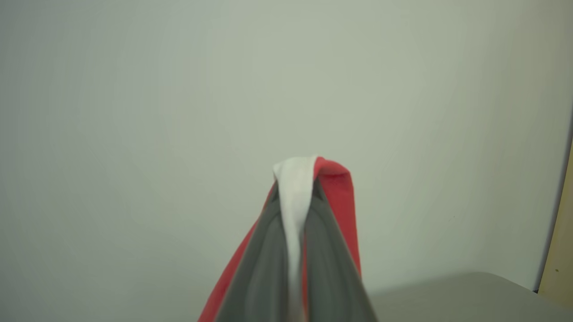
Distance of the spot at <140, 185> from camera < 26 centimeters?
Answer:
No
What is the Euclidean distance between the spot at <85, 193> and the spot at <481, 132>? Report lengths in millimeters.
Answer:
911 millimeters
